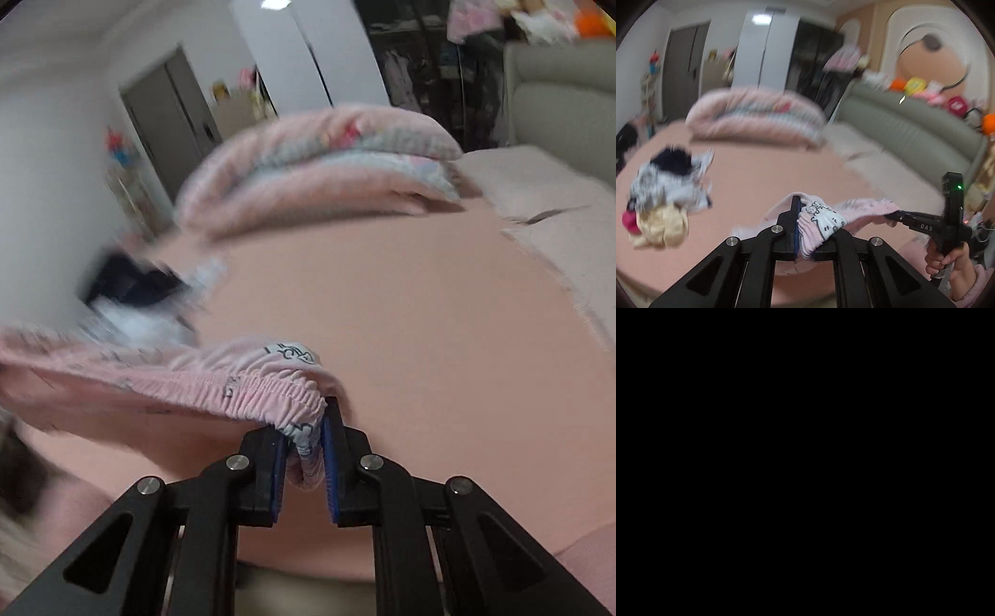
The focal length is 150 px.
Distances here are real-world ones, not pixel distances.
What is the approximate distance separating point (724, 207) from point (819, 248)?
501mm

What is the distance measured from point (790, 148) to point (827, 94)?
151.1cm

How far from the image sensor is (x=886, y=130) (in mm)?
1100

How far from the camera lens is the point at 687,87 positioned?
1688 millimetres

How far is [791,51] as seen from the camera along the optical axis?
156.8 centimetres

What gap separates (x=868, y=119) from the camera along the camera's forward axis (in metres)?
1.283

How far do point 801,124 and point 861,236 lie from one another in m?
0.694

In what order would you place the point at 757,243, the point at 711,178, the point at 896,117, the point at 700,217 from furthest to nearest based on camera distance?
the point at 896,117, the point at 711,178, the point at 700,217, the point at 757,243

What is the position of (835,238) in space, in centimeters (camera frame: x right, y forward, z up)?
(1.7, 7.0, -4.0)

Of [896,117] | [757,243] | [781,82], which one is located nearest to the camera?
[757,243]

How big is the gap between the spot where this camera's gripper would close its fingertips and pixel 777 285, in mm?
325

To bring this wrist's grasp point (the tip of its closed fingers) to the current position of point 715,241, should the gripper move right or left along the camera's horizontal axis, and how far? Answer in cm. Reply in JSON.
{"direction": "left", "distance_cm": 25.8}

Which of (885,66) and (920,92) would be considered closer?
(920,92)

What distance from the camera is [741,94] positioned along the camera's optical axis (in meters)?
0.757

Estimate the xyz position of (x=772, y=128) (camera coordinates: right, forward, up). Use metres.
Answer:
(-0.172, 0.819, 0.189)

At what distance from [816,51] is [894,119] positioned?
57.20 inches

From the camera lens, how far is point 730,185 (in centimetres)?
56.4

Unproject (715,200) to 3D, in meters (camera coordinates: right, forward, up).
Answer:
(-0.330, 0.474, -0.143)

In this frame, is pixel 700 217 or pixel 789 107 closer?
pixel 700 217

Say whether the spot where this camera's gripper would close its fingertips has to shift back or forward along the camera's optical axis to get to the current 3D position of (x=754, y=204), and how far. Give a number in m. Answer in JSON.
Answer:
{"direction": "forward", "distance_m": 0.375}

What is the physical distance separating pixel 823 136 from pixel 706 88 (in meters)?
1.781

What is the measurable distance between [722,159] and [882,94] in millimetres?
1390

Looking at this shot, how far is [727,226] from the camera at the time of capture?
395 mm

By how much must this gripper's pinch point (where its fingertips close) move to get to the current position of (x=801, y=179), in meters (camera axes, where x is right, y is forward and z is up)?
(-0.007, 0.564, -0.050)

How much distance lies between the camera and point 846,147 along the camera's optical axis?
1.066m

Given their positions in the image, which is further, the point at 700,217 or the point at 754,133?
the point at 754,133

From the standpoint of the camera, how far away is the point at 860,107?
1.383 metres
